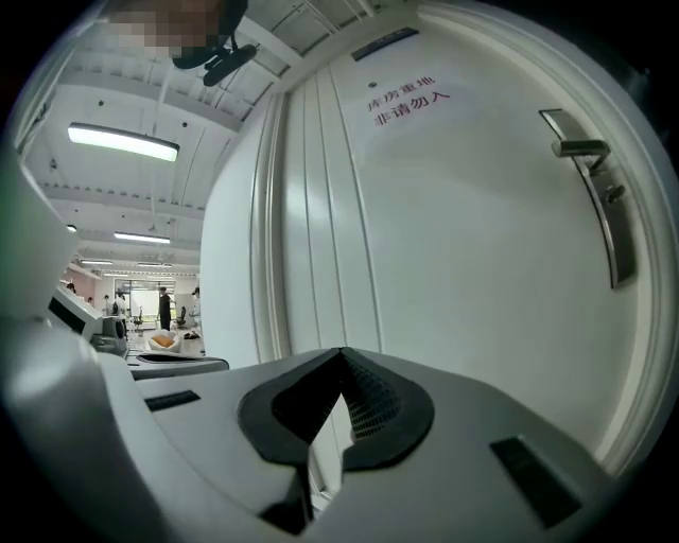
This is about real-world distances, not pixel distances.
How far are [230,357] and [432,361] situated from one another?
3.012 feet

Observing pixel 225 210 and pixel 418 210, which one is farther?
pixel 225 210

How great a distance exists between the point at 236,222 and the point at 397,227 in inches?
29.58

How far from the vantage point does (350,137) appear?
345 mm

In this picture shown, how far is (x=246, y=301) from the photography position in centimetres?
54.2

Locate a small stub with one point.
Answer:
[610, 195]

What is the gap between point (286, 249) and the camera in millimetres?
464

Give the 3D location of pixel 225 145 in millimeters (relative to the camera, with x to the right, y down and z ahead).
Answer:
(-1348, -1450, 1316)

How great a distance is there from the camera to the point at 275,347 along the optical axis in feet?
1.399

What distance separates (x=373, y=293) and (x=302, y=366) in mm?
230

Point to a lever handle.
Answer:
(579, 149)

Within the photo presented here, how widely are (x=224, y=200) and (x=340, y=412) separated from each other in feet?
4.245

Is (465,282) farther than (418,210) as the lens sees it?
No

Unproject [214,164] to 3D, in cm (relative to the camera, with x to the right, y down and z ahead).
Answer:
(-170.0, -142.0, 156.3)

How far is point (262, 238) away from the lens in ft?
1.571

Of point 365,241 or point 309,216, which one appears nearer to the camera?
point 365,241

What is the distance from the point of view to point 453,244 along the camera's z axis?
219 millimetres

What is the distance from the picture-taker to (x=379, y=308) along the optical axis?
28.9cm

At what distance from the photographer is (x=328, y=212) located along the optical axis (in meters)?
0.375
